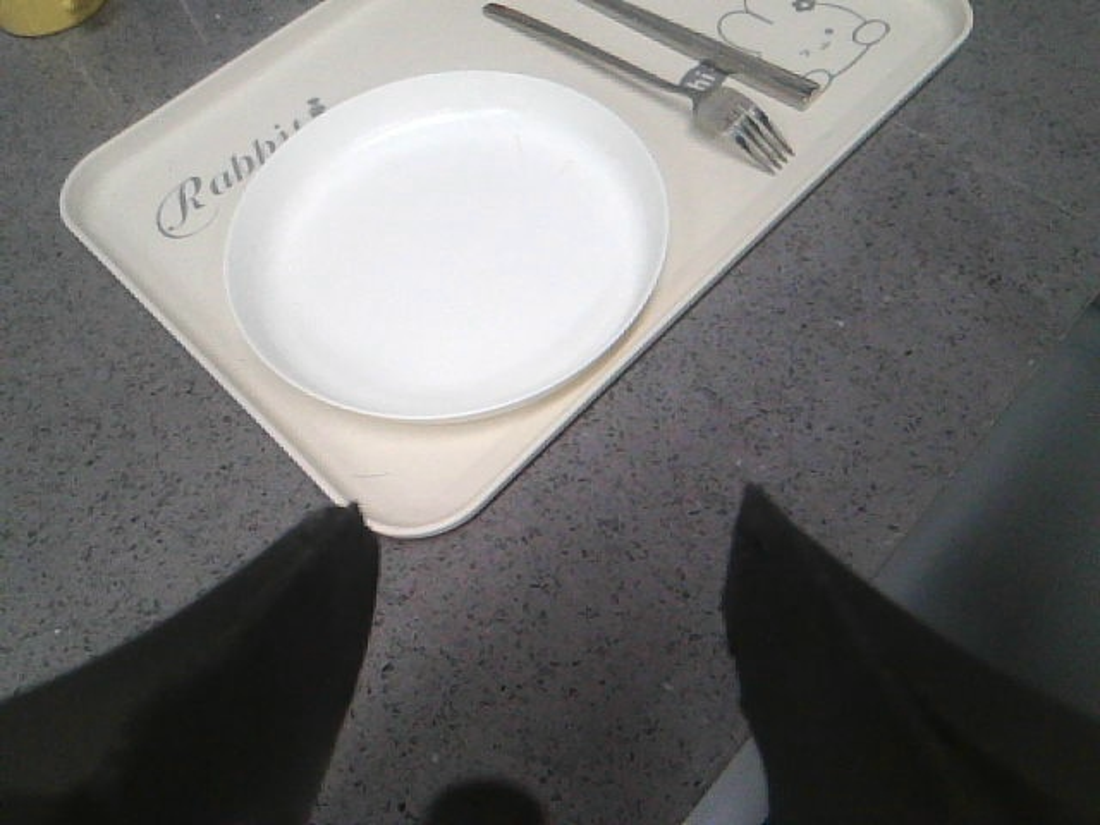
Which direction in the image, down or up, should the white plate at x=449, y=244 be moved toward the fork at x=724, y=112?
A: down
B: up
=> B
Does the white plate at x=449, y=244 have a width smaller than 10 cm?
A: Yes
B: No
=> B
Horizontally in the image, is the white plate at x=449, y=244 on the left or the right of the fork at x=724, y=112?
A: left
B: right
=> A
